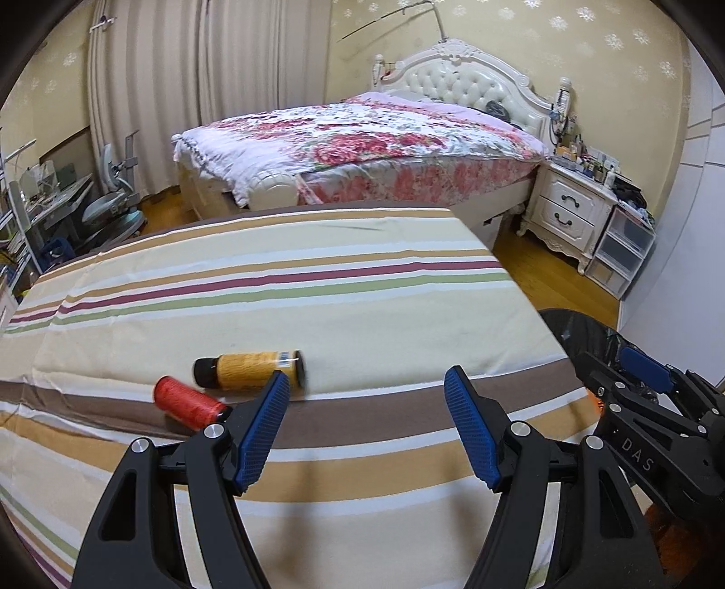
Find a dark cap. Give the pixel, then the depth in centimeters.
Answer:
(205,373), 14.6 centimeters

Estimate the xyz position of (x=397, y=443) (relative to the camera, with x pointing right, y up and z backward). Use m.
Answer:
(0.017, -0.077, -0.141)

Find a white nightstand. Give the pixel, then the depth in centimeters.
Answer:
(568, 212), 127.9 centimeters

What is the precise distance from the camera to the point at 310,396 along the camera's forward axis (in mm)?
160

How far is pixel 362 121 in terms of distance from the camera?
927mm

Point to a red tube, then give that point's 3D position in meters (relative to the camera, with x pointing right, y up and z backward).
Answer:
(188, 402), at (-0.100, -0.055, -0.126)

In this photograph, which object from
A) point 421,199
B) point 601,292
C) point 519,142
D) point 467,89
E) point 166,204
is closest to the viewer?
point 421,199

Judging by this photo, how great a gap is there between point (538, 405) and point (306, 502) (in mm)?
157

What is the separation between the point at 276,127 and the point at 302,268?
0.91m

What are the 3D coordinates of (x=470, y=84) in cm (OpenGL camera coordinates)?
(81.9, 172.8, -156.2)

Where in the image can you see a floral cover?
(362, 140)

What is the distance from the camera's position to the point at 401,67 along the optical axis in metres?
1.90

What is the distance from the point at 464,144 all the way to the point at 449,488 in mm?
1030

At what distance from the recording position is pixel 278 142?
567mm

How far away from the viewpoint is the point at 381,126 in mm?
856

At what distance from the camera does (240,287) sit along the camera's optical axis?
0.751ft

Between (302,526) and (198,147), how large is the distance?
1114 mm

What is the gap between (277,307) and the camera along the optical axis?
8.40 inches

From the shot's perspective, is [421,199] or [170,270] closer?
[170,270]

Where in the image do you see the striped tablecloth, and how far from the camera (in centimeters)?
[317, 290], 22.9 centimeters

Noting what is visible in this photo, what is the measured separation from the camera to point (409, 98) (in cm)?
182.0
